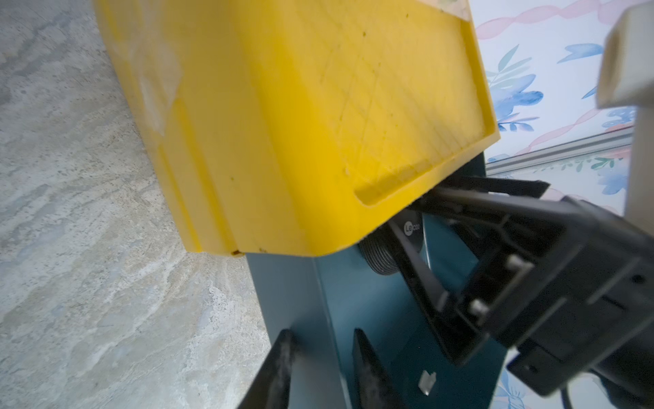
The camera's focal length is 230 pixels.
What's the planar correction from the current tool axis to the pulled-out yellow drawer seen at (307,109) (centimetres)?
=> Left by 0.4 centimeters, up by 8.3 centimeters
